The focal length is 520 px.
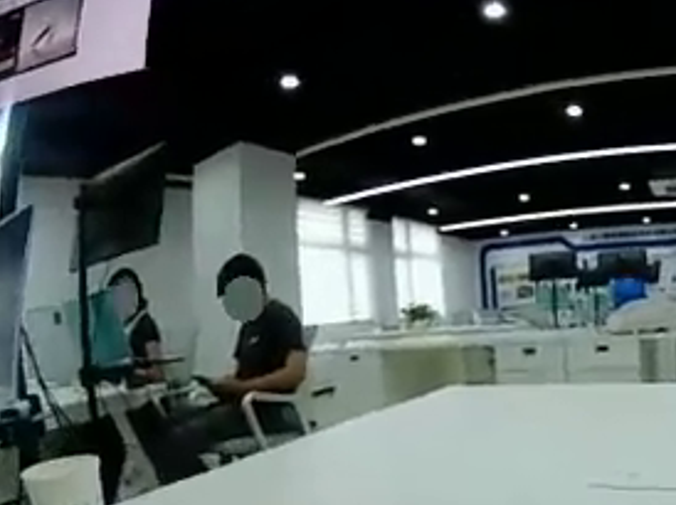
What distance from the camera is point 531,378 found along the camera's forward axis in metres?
2.57

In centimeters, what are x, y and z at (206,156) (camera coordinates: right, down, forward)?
(-139.0, -102.1, 522.8)

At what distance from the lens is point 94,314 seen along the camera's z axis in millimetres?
1671

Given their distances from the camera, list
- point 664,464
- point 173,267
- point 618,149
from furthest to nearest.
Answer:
point 173,267 > point 618,149 > point 664,464

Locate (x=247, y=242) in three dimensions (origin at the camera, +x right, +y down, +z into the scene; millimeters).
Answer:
(-807, -112, 4632)

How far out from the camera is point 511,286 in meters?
5.88

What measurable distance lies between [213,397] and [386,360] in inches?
57.88

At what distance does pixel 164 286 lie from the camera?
5277 mm

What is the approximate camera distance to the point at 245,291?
2404mm

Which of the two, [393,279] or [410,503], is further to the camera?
[393,279]

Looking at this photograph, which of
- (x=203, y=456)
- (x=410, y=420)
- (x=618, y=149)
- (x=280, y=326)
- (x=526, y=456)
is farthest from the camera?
(x=618, y=149)

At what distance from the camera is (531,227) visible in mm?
5816

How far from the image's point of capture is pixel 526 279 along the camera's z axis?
228.13 inches

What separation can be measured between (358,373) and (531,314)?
3.11 metres

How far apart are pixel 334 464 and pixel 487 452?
18.5 centimetres

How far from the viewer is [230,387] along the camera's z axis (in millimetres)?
2131

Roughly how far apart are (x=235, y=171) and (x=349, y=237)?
216.7 centimetres

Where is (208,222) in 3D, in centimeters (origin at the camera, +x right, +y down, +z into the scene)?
(-122.8, -31.8, 482.9)

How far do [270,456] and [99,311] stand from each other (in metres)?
1.25

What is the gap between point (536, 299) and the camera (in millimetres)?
5652

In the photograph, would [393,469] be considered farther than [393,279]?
No

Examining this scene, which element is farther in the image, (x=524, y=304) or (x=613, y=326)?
(x=524, y=304)

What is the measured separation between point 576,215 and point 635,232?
2.355 ft
